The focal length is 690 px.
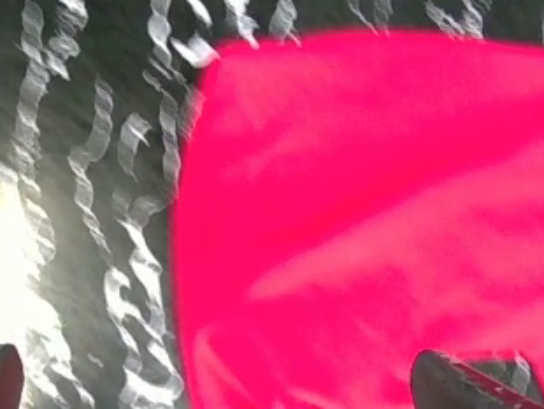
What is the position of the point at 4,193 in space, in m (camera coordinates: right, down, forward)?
(-0.131, -0.005, 0.330)

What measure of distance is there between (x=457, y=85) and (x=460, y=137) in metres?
0.028

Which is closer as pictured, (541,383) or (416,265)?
(416,265)

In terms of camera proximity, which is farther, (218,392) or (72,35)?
(72,35)

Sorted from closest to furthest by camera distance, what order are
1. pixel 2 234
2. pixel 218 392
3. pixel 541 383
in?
pixel 218 392 → pixel 2 234 → pixel 541 383

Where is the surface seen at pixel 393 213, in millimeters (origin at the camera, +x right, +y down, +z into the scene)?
(59, 5, 337)

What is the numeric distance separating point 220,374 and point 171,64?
0.497 ft

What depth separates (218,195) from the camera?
33.6 cm

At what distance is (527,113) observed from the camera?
0.363m

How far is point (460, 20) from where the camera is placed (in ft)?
1.192

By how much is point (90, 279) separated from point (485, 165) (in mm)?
206

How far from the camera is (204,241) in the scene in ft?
1.074

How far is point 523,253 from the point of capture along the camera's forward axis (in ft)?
1.146

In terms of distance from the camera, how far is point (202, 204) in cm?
33.6

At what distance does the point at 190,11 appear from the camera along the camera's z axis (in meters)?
0.340

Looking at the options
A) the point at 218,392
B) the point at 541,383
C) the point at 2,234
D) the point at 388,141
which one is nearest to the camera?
the point at 218,392

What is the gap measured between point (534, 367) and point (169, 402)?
0.203 meters

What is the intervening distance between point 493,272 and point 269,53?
0.156m

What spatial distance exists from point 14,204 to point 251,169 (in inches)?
4.64

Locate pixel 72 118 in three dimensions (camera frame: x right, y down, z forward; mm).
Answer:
(-97, -41, 333)

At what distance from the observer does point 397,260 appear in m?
0.334

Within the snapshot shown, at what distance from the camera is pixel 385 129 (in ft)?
1.168
